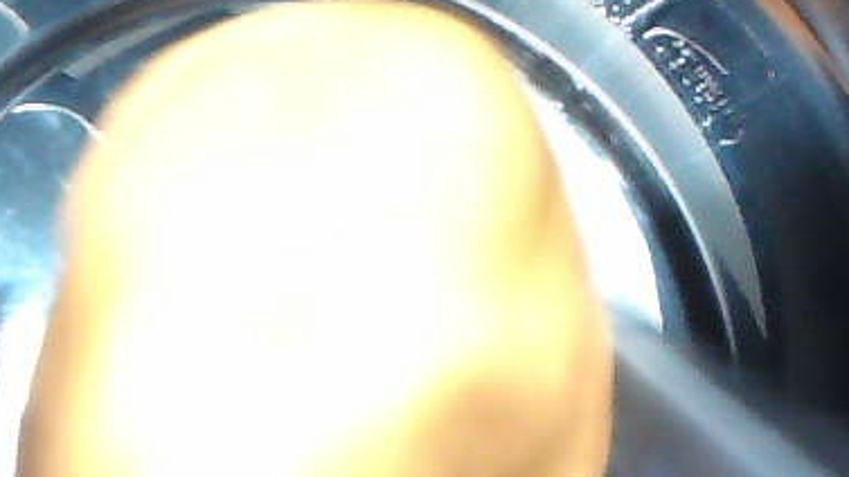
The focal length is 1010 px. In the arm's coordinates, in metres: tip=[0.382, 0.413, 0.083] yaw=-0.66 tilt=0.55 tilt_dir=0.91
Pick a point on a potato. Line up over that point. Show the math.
Potato: pixel (311, 349)
Spot straight below the gripper: (294, 305)
Error right in the picture ≈ 0.001 m
Error up in the picture ≈ -0.004 m
Picture right, in the arm's axes = (cos(yaw), sin(yaw)) = (cos(-0.66), sin(-0.66)) = (0.790, -0.613)
Picture up, in the arm's axes = (-sin(yaw), cos(yaw)) = (0.613, 0.790)
Move = error right * picture right + error up * picture up = 0.001 * (0.790, -0.613) + (-0.004) * (0.613, 0.790) = (-0.002, -0.004) m
New position = tip + move = (0.382, 0.413) + (-0.002, -0.004) = (0.380, 0.409) m
Length of the move = sqrt((-0.002)^2 + (-0.004)^2) = 0.004 m
Lined up to begin with (within 0.02 m)? 0.004 < 0.02, so yes
